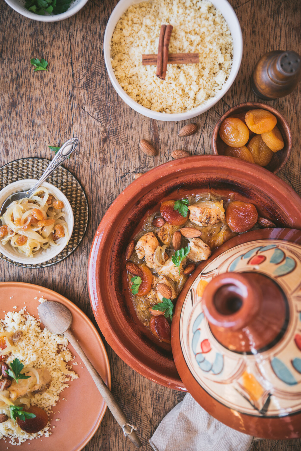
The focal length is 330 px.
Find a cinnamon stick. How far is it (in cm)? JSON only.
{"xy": [172, 59], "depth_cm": 38.4}
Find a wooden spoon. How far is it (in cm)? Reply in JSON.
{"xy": [63, 326], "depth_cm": 41.6}
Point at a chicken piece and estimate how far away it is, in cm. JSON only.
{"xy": [30, 384], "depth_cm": 40.7}
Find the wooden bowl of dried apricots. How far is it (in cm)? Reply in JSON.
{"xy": [253, 135], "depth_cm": 40.8}
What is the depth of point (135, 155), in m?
0.44
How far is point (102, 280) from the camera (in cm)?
37.7
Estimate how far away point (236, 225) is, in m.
0.37
